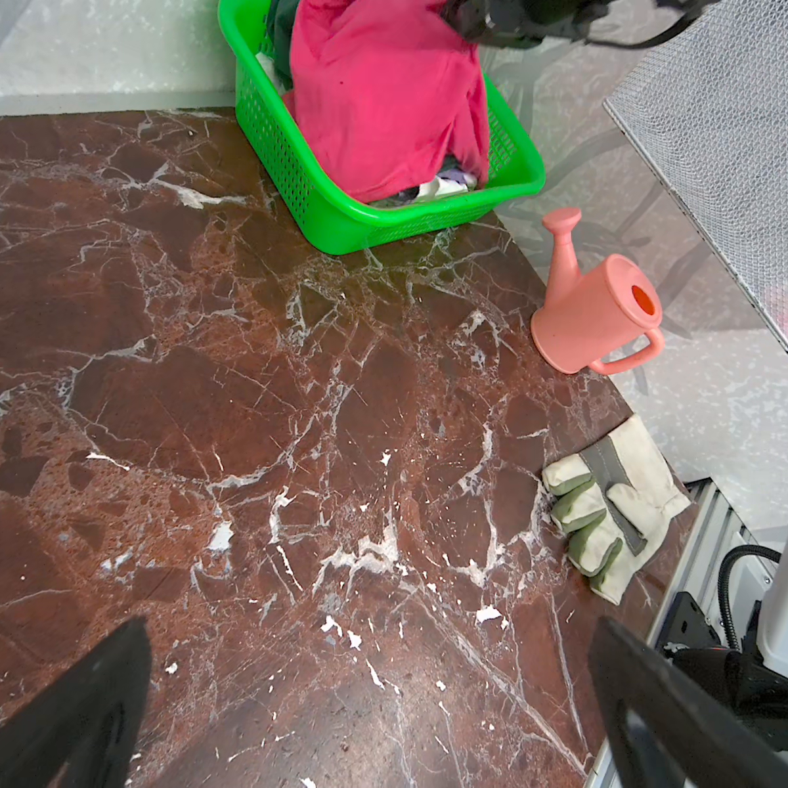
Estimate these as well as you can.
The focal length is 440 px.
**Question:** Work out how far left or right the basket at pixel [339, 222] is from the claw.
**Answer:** The off-center distance of the basket at pixel [339, 222] from the gripper centerline is 2.3 cm left.

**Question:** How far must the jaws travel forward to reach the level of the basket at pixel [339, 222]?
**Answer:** To be level with the basket at pixel [339, 222], the gripper must still advance 37.8 cm.

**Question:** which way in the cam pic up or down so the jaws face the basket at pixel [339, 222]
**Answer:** Seen from the hand camera, aiming at the basket at pixel [339, 222] calls for a shift up.

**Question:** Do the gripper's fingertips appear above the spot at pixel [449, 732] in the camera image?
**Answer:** Yes.

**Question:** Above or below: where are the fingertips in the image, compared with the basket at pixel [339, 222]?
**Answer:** In the image, the fingertips are below the basket at pixel [339, 222].

